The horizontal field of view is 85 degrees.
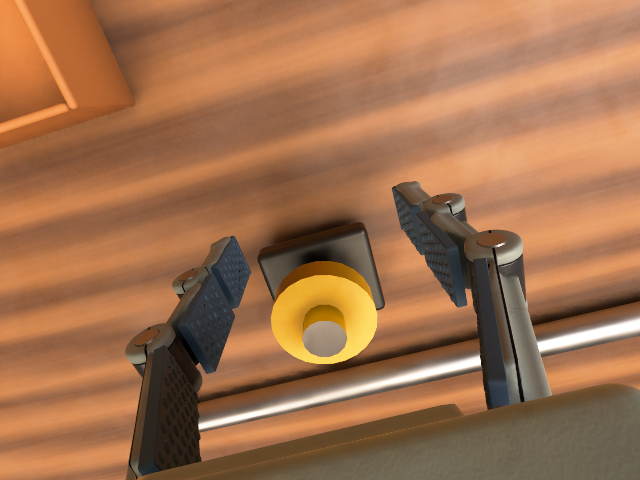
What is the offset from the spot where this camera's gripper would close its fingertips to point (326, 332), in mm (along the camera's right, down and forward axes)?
(4, 42, -2)

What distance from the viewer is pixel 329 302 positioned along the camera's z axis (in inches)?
7.02

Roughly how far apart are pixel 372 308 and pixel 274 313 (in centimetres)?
5.1

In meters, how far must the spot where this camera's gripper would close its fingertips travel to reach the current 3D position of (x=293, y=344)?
0.058

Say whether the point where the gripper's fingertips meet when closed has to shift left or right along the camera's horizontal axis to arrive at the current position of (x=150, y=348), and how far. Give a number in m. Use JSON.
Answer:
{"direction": "left", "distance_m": 0.053}

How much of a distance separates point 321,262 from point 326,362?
0.185 feet

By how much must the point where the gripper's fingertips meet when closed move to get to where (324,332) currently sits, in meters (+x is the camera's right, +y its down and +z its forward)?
(0.003, 0.042, -0.002)

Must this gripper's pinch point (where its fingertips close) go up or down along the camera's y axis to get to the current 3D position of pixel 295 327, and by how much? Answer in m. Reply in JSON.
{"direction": "down", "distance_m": 0.043}

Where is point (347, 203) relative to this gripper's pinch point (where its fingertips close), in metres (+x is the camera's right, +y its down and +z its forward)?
(0.018, -0.026, 0.053)

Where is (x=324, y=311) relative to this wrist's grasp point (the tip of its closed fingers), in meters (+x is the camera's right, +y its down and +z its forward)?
(0.003, 0.033, 0.003)

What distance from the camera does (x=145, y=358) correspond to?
0.110 meters

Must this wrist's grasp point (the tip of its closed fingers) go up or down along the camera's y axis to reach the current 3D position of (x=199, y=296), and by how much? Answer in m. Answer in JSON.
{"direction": "down", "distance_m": 0.019}

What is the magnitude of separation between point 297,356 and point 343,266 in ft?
0.184

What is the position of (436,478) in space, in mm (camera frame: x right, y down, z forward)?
(12, 26, 37)

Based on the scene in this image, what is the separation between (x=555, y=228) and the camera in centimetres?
23.1

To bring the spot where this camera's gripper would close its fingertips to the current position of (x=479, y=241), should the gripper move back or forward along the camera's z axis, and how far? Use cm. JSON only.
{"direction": "back", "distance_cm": 6.5}

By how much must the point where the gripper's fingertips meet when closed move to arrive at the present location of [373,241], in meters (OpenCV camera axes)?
(0.036, -0.002, 0.064)

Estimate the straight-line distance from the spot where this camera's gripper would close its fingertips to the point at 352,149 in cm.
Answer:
7.3

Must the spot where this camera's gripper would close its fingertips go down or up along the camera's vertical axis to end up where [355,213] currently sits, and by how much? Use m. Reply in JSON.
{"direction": "up", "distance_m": 0.020}

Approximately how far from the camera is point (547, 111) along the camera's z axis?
203 millimetres
